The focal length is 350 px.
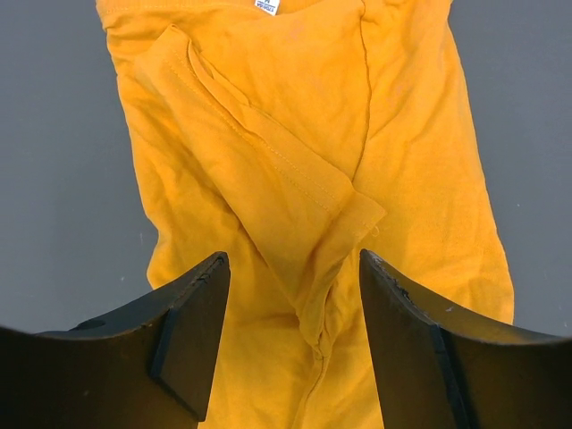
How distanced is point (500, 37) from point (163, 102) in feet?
0.696

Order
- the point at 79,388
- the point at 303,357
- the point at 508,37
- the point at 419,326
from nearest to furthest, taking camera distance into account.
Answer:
the point at 79,388 → the point at 419,326 → the point at 303,357 → the point at 508,37

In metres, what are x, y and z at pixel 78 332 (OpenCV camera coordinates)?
(-0.040, 0.022, 0.065)

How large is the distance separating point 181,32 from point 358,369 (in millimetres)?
202

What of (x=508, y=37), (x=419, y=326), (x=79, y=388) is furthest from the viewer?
(x=508, y=37)

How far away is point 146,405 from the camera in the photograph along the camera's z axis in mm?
70

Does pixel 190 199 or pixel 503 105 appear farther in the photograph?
pixel 503 105

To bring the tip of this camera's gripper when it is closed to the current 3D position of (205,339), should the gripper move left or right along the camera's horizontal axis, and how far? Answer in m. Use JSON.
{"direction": "left", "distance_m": 0.028}

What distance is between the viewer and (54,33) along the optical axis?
0.699ft

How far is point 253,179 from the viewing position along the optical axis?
17.2 centimetres

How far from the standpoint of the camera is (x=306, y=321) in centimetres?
16.9

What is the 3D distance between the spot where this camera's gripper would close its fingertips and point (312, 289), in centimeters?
2.7

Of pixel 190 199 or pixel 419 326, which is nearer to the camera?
pixel 419 326

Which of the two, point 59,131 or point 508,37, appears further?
point 508,37

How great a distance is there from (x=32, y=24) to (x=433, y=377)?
0.922 ft

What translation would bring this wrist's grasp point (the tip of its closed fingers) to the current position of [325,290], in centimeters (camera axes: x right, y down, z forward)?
(1.6, 1.7, 1.9)

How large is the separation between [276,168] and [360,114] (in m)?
0.060

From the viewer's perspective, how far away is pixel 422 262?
0.577 ft

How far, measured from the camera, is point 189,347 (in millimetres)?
95

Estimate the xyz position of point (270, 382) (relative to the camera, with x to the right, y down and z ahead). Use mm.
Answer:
(-10, 82, 170)

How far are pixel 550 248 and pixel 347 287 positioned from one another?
4.75 inches

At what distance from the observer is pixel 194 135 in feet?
0.580

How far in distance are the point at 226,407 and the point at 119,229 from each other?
109mm

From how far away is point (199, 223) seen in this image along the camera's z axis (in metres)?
0.179

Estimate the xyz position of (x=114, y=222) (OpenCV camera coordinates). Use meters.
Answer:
(-0.097, 0.004, 0.191)

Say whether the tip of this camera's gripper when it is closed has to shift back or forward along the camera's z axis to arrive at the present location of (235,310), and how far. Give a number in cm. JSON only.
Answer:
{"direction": "forward", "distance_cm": 2.9}

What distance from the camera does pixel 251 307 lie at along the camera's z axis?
0.178 m
